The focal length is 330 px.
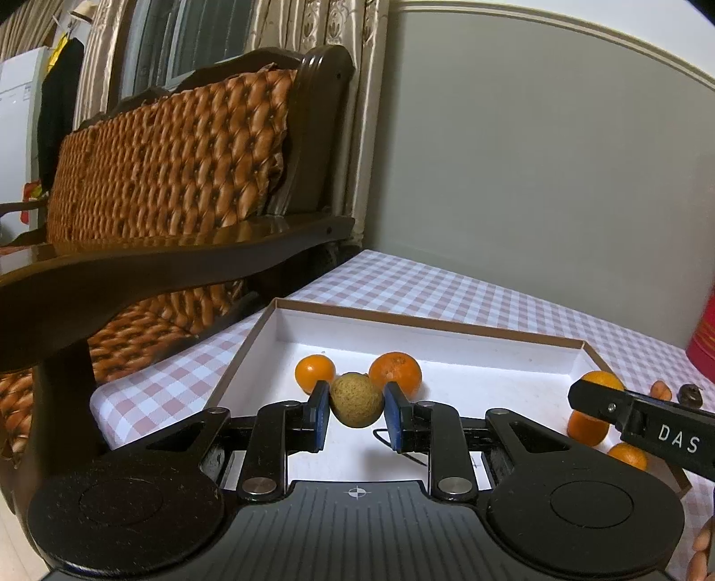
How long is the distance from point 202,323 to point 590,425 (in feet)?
2.018

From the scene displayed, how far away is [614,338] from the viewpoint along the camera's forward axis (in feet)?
1.374

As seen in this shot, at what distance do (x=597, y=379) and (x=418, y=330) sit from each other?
0.560ft

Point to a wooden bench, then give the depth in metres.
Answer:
(170, 178), 0.603 metres

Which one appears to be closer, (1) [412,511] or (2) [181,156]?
(1) [412,511]

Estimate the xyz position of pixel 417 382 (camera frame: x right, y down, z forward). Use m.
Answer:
(0.046, 0.058, 0.251)

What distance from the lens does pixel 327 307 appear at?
0.307 meters

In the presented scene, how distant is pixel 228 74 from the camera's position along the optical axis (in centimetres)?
57.1

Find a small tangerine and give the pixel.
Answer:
(314, 372)

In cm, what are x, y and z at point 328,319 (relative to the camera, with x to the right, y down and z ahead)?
(-2.6, 1.1, 30.7)

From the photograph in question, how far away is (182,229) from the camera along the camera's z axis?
578 mm

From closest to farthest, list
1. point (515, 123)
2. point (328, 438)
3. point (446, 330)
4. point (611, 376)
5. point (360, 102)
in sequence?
1. point (611, 376)
2. point (328, 438)
3. point (446, 330)
4. point (515, 123)
5. point (360, 102)

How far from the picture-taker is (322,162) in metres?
0.563

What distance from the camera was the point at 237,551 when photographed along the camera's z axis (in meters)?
0.041

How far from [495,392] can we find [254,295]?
0.399 metres

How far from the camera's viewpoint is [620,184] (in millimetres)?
424

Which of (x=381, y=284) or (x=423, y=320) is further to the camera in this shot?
(x=381, y=284)

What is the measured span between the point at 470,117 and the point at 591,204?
0.271 meters

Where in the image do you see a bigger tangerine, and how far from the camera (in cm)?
[395, 372], 24.6 cm

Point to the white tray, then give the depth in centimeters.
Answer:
(451,333), 30.4 centimeters

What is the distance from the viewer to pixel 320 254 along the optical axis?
594mm

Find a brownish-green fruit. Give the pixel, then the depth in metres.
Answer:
(357, 400), 0.133 metres
